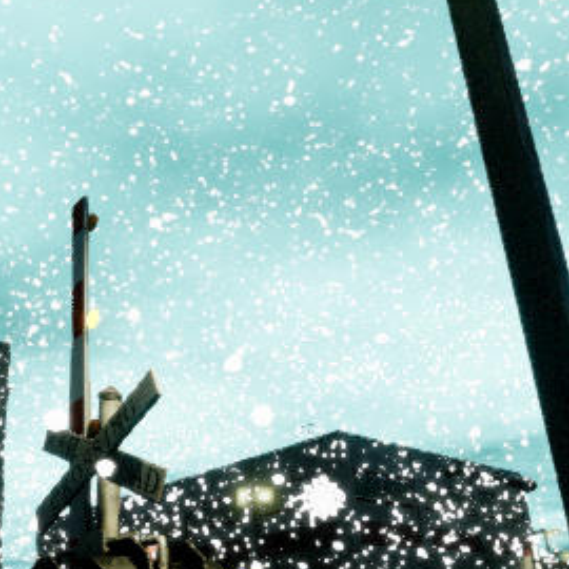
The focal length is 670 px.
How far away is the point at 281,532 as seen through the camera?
43.8 metres

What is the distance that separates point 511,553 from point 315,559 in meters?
20.6

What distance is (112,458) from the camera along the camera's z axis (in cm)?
521

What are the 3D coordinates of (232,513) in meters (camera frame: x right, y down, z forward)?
(-3.89, 17.10, 47.63)

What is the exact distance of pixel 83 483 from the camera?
17.6ft

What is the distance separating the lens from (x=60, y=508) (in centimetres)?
549

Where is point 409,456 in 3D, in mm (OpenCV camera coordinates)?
(8831, 12698, 47947)

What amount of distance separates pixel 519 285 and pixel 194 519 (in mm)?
51508

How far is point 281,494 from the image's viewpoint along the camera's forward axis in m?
45.0

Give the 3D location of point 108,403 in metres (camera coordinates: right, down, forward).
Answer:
(-1.53, 1.07, 5.63)

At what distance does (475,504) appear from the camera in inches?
2041

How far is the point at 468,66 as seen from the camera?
3494 mm

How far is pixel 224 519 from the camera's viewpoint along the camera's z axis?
48030 mm

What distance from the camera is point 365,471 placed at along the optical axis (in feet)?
143
